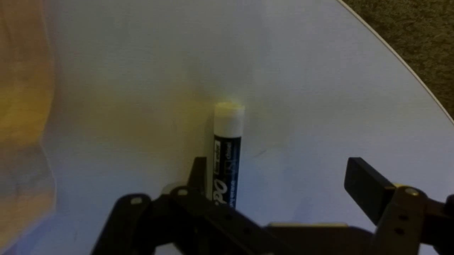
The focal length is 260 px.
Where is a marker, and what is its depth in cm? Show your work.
Pixel: (229, 111)
Edges: (214, 153), (239, 155)
Size in pixels = sqrt((239 - 214)^2 + (155 - 153)^2) = 25 px
Physical size ≈ 1.6 cm
Distance from the camera = focal length * physical size / size in pixels = 260 * 1.6 / 25 = 16.6 cm
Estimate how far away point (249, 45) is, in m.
0.157
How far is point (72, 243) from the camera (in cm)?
17.7
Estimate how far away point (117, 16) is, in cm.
14.5
